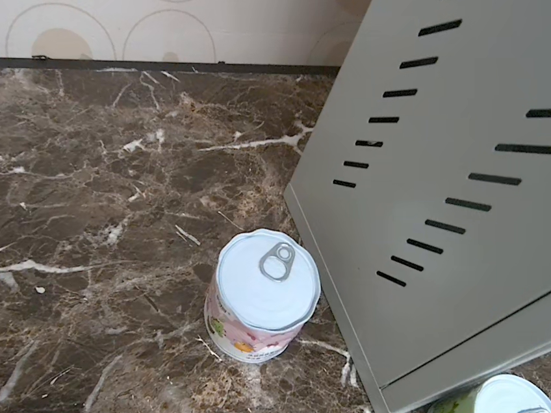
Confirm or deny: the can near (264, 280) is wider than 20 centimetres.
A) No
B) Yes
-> A)
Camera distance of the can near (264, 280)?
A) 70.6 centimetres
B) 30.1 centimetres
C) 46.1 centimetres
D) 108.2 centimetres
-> B)
